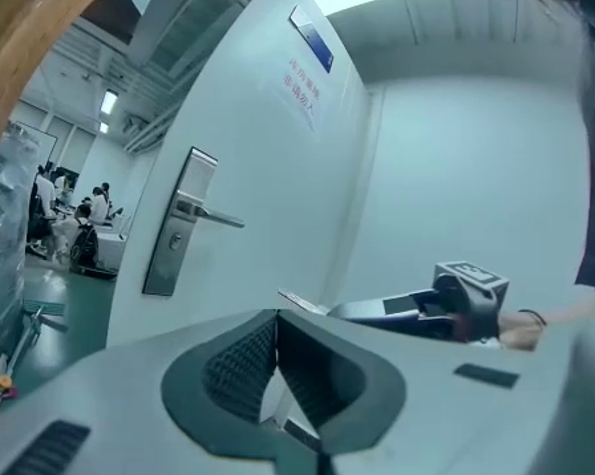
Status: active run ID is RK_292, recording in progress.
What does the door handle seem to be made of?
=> Shiny metal
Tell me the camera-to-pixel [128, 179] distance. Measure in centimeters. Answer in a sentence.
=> The camera is 314.3 centimeters from pixel [128, 179].
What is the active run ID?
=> RK_292
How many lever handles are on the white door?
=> One
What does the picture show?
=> A gripper camera's view of an open white door with a metal lever handle, with another hand-held device at the right and people in a workspace beyond the door.
